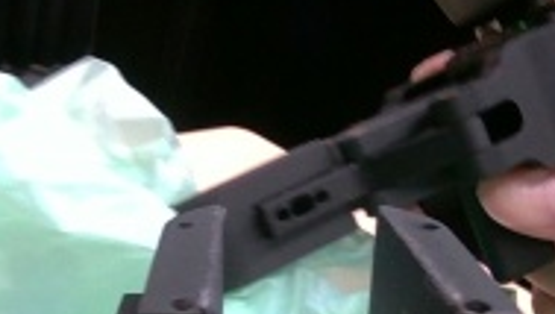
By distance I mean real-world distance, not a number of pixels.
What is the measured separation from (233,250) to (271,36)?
1.54m

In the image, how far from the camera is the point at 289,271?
15.5cm

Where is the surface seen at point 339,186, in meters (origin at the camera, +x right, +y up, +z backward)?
(0.014, -0.007, -0.148)

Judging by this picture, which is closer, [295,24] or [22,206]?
[22,206]

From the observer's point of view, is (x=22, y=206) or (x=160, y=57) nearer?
(x=22, y=206)

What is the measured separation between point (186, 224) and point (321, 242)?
0.04m

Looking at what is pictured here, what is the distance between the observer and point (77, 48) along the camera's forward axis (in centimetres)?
288.9

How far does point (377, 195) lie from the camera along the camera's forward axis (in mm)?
149

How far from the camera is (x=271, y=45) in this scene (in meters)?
1.65

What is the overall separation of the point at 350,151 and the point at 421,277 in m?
0.07

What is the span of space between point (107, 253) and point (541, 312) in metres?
0.13

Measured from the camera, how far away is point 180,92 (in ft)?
5.64

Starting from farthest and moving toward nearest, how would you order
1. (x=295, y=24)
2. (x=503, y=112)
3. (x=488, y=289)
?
1. (x=295, y=24)
2. (x=503, y=112)
3. (x=488, y=289)

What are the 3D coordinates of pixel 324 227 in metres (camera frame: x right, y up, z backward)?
(0.011, -0.017, -0.149)

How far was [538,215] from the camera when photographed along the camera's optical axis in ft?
0.49

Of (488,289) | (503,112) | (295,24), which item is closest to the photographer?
(488,289)

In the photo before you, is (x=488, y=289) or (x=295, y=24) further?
(x=295, y=24)

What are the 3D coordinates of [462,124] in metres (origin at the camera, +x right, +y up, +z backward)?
(0.039, 0.007, -0.139)

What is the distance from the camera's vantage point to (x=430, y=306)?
82 mm

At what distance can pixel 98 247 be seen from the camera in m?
0.14

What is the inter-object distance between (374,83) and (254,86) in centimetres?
37.4

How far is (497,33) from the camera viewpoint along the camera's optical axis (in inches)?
7.37

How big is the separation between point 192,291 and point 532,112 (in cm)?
9.3
